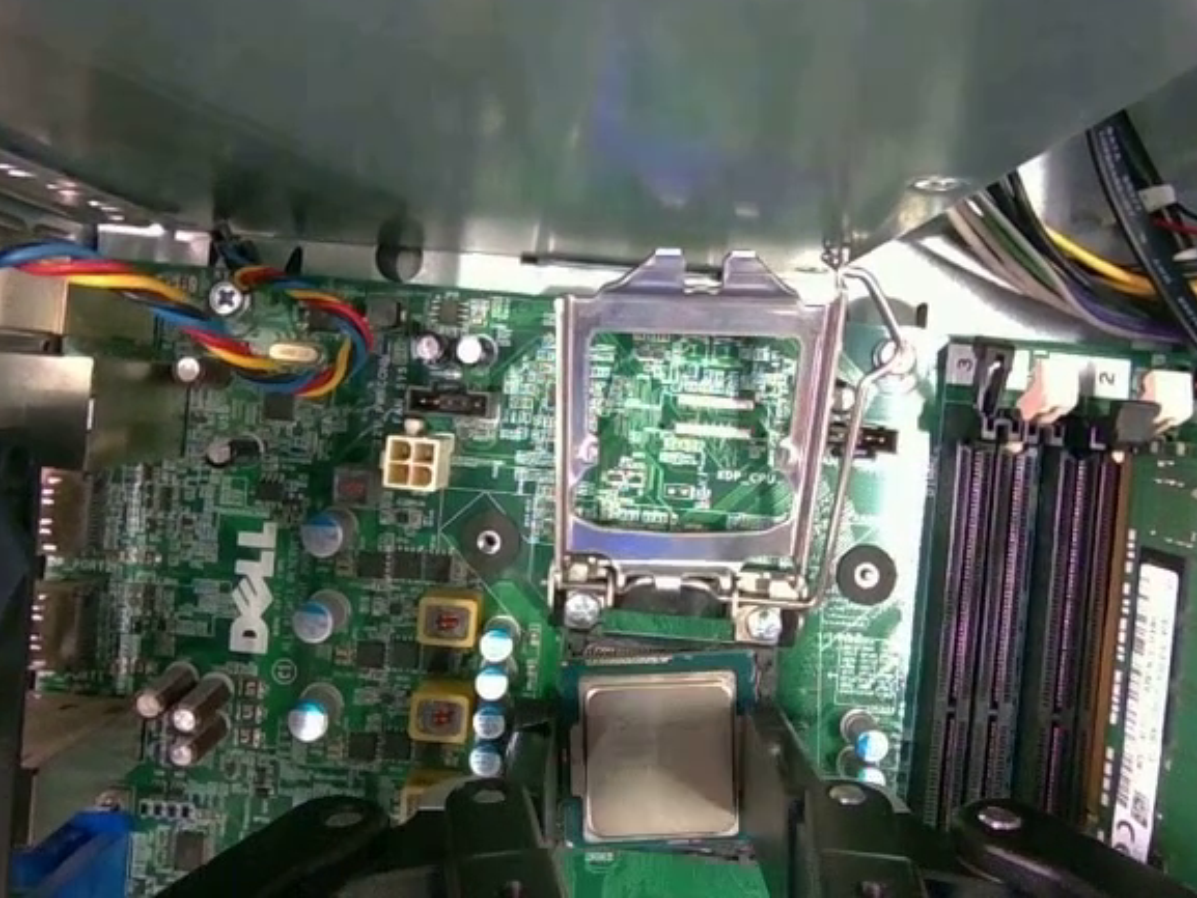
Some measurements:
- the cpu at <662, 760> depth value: 15.3 cm
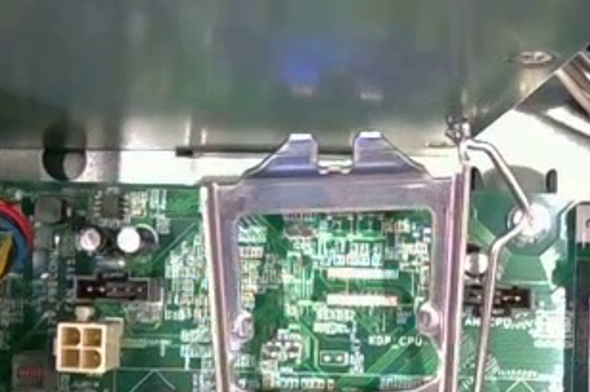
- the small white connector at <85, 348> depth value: 14.9 cm
